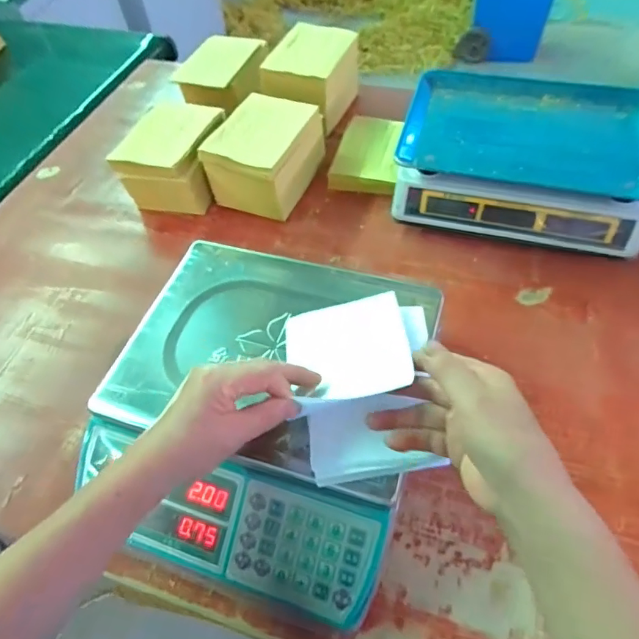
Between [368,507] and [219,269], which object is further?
[219,269]

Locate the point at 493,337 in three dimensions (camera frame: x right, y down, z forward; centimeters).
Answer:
(21.2, 2.2, 57.4)

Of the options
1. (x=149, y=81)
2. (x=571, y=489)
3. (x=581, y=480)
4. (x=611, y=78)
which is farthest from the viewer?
(x=611, y=78)

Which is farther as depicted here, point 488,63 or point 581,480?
point 488,63

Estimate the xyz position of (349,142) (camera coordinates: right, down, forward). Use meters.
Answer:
(0.049, -0.288, 0.769)

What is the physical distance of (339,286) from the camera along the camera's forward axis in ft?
1.705

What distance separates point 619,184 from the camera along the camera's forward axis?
1.849ft

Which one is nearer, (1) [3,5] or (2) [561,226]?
(2) [561,226]

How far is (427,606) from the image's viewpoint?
41.9 centimetres

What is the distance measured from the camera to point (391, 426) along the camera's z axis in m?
0.370

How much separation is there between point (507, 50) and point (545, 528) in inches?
108.09

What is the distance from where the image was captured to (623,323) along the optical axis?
562mm

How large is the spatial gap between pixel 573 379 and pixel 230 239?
1.611 ft

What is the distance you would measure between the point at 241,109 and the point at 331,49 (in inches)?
7.63

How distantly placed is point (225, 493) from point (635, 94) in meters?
0.751

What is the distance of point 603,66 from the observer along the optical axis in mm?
2236

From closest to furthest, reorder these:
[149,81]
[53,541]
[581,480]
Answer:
[53,541]
[581,480]
[149,81]

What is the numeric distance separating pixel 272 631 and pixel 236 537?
0.092 m

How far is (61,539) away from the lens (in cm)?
30.4

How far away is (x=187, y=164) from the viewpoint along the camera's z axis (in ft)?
2.252

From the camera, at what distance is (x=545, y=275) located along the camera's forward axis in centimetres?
61.7

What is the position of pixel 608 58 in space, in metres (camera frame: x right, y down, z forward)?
(1.391, -1.256, 2.273)

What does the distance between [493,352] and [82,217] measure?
25.97 inches
